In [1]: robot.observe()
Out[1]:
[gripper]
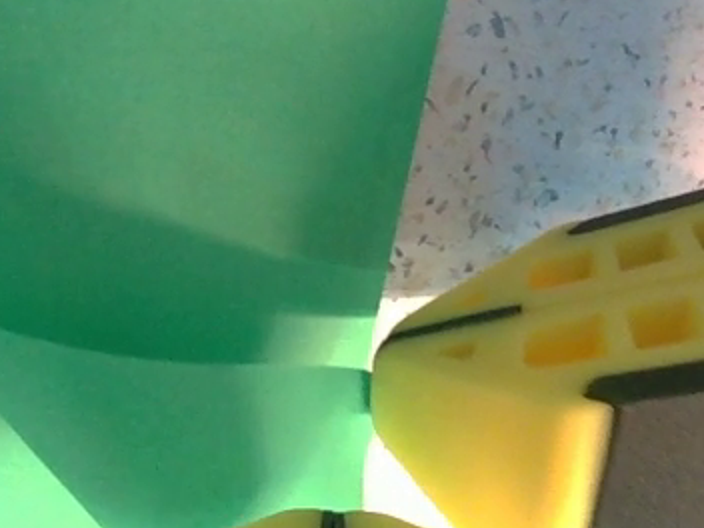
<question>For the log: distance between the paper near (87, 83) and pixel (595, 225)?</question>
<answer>79 mm.</answer>
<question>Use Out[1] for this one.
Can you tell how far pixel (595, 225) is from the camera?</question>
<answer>125 mm.</answer>
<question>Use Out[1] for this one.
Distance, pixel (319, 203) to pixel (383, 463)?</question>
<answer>57 mm.</answer>
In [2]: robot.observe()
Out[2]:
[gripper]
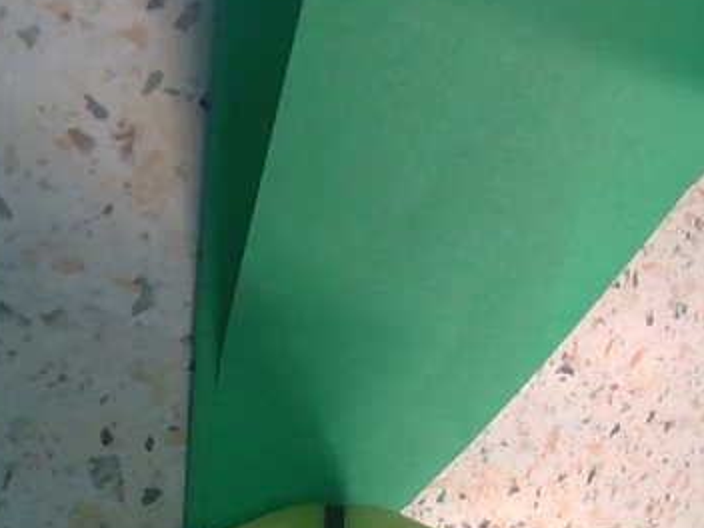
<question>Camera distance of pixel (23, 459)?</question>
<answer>71 mm.</answer>
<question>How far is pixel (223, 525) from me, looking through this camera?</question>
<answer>86 mm.</answer>
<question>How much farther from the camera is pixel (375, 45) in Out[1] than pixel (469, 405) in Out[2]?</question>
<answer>28 mm.</answer>
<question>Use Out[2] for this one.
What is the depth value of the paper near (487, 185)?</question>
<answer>84 mm.</answer>
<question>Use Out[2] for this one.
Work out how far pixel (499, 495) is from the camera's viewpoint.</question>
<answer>114 mm.</answer>
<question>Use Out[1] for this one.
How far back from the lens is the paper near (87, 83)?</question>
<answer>103 mm.</answer>
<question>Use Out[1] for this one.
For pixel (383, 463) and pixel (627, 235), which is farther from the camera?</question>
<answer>Pixel (383, 463).</answer>
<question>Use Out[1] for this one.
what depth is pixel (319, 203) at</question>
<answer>130 mm.</answer>
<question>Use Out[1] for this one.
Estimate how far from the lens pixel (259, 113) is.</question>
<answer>119 mm.</answer>
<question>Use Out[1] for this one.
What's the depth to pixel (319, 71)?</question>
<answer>123 mm.</answer>
